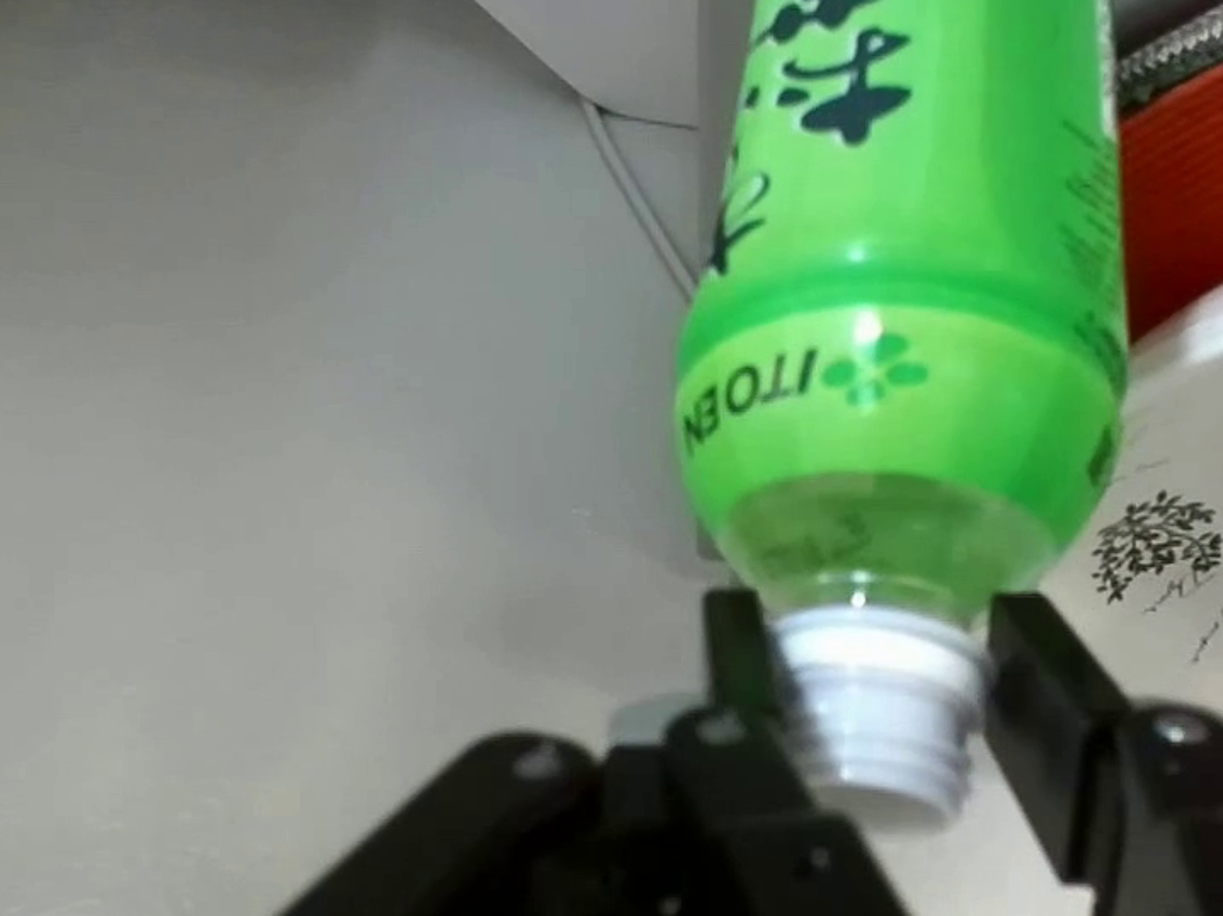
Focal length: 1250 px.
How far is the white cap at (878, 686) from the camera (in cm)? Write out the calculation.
True span: about 2.7 cm
Edges: (878, 606), (878, 826)
Span in pixels = 826 - 606 = 220 px
Distance from the camera = focal length * true span / span in pixels = 1250 * 2.7 / 220 = 15.3 cm
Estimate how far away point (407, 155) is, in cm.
76.2
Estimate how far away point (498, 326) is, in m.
0.738
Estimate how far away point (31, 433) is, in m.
0.694
